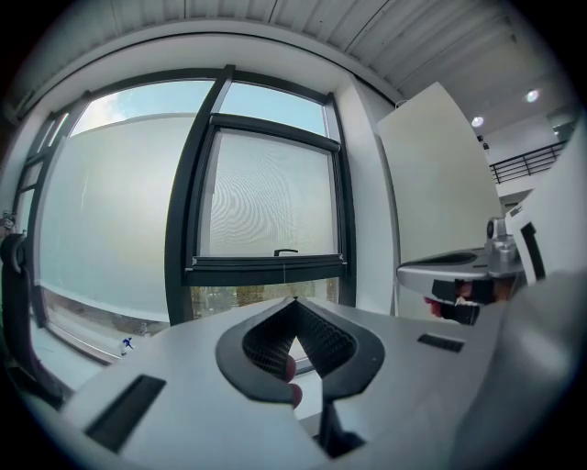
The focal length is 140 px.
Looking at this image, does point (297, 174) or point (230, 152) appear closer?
point (230, 152)

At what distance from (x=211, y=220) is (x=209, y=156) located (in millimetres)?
344

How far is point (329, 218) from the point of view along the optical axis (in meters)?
0.879

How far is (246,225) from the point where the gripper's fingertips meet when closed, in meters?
0.632

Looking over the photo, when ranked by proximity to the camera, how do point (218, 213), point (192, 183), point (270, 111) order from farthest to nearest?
point (270, 111) > point (218, 213) > point (192, 183)

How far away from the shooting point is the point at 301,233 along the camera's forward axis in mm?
791

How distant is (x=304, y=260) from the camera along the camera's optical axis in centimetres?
71.9

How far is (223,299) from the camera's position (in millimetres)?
624

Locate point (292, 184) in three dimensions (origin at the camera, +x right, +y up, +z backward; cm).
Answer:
(-1.3, 29.2, -80.5)

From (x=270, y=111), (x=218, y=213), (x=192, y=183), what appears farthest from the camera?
(x=270, y=111)

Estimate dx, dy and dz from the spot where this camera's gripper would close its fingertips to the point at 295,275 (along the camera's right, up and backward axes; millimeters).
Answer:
(0, -165, -584)

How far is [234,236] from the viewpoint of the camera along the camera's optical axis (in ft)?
2.150

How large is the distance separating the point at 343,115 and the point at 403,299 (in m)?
1.281

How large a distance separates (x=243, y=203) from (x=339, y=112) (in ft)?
3.521

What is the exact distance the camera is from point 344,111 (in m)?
0.840

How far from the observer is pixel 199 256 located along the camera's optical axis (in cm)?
57.6

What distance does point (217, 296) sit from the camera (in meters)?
0.615

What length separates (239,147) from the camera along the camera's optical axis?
70.6 centimetres

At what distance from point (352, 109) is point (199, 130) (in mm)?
1000

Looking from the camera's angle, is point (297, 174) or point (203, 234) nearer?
point (203, 234)

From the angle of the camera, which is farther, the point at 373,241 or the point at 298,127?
the point at 298,127

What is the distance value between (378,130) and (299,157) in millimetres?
506

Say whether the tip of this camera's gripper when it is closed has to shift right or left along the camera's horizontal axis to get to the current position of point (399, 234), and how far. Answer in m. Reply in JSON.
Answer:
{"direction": "right", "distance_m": 0.460}

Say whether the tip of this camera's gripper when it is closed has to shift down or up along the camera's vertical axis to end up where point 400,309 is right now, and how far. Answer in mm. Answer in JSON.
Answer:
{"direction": "down", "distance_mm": 294}

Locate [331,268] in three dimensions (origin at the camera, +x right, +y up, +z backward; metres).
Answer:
(0.217, -0.205, -0.778)

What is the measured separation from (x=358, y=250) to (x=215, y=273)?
0.773m

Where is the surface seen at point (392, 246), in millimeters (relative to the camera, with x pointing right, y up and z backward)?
(459, -61, -571)
